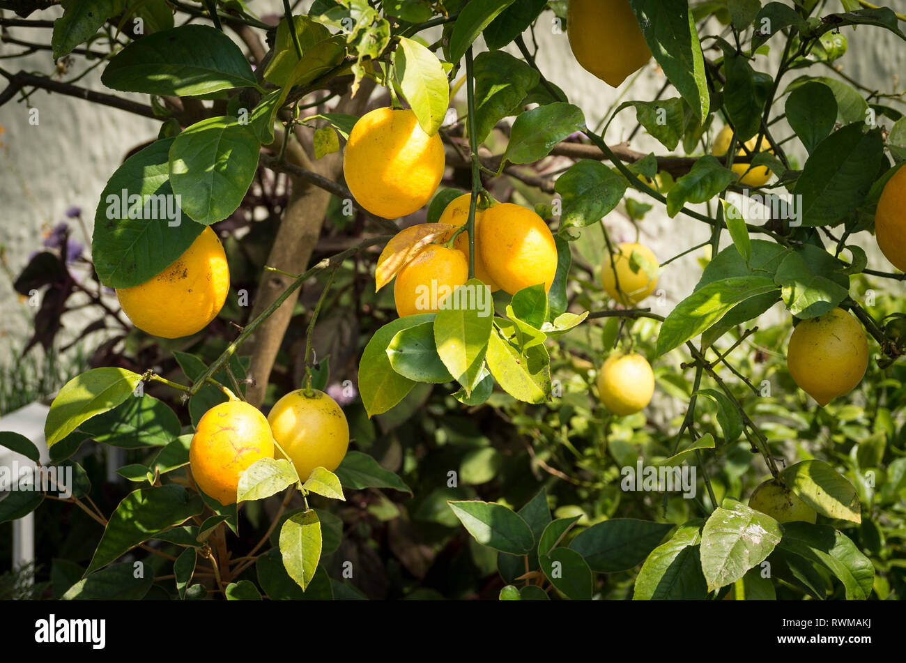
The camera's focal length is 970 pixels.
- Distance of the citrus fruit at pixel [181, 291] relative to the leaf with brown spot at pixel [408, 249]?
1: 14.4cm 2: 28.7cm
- 1: 14.4cm
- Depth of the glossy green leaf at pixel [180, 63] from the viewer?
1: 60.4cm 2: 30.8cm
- 1: 60.4cm
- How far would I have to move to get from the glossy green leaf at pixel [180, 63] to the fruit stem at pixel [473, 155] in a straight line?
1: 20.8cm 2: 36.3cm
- 1: 20.8cm
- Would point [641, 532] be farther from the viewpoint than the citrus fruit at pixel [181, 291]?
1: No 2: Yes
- 2: Yes
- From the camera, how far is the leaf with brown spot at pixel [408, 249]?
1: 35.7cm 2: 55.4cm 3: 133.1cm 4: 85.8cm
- 2: 55.4cm
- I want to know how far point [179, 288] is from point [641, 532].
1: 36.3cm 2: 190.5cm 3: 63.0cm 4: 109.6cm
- 1: 36.3cm
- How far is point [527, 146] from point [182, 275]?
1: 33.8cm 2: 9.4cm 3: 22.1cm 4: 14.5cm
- 3: 22.1cm
